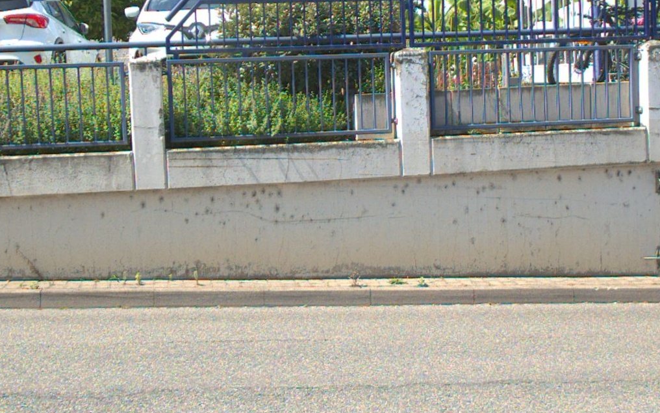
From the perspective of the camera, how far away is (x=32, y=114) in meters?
10.0

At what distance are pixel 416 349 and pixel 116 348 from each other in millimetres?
2212

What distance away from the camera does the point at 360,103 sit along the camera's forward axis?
1045cm

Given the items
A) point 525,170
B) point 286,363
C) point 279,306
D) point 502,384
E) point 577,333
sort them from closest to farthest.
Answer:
point 502,384, point 286,363, point 577,333, point 279,306, point 525,170

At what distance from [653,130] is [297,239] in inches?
148

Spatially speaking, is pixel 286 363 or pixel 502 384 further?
pixel 286 363

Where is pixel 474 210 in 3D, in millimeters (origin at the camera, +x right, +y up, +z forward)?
(1439, -37, 10450)

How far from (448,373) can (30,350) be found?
299 cm

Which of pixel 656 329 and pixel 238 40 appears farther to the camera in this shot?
pixel 238 40

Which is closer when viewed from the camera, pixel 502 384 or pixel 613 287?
pixel 502 384

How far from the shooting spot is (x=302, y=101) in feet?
34.8

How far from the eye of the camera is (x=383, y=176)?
1020cm

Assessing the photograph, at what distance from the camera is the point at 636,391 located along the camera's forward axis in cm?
666

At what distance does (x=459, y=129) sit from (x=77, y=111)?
3.76 m

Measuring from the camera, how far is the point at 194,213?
10024mm

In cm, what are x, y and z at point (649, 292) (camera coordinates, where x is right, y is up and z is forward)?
(312, -80, 1030)

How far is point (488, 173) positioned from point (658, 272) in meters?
2.06

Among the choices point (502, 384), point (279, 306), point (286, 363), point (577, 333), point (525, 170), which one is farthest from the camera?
point (525, 170)

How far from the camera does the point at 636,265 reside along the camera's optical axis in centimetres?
1076

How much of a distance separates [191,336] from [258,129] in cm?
255

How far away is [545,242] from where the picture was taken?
1059 centimetres

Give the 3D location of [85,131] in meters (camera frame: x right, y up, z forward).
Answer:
(-2.33, 0.68, 9.96)

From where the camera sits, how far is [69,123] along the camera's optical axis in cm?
1000
